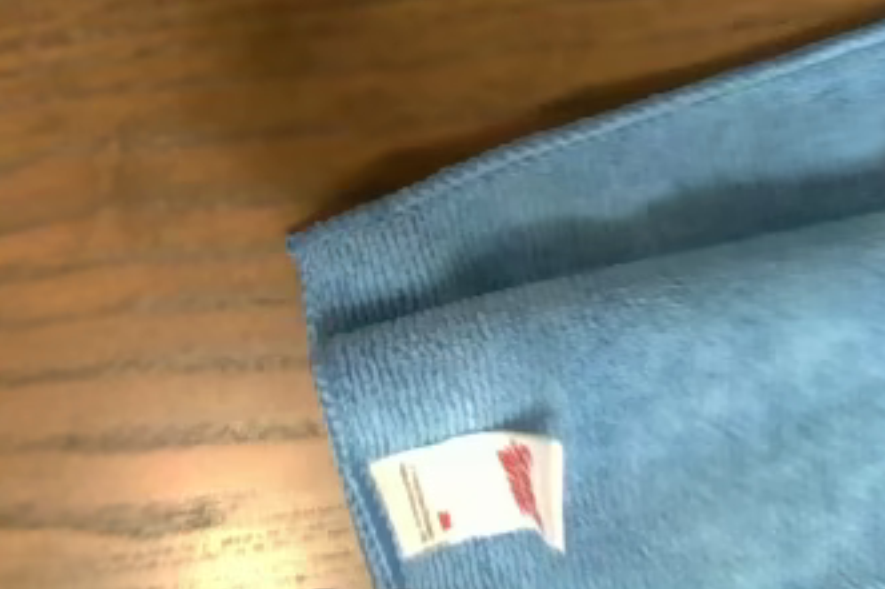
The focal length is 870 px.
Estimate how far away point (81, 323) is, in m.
0.177
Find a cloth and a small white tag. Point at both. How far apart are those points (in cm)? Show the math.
Cloth: at (814, 286), depth: about 15.4 cm
Small white tag: at (470, 486), depth: about 16.6 cm
Offset in the image plane: about 7.1 cm
Depth offset = 16.6 - 15.4 = 1.2 cm
Straight-line distance = sqrt(offset in the image plane^2 + depth offset^2) = sqrt(7.1^2 + 1.2^2) = 7.2 cm
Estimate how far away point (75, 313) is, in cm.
17.7
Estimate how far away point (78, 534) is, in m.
0.187
